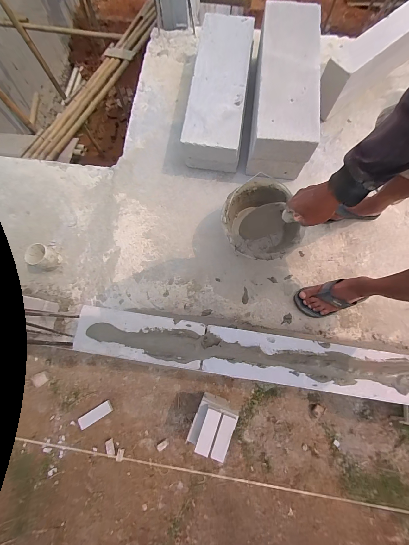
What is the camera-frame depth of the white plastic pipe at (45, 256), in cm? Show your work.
Edge pixels: (24, 254), (61, 258)
True span across the line of sight ≈ 13.6 cm
Apparent span = sqrt((61 - 24)^2 + (258 - 254)^2) = 37 px
Focal length ≈ 250 px
Distance from the camera = focal length * true span / apparent span = 250 * 13.6 / 37 = 91.9 cm
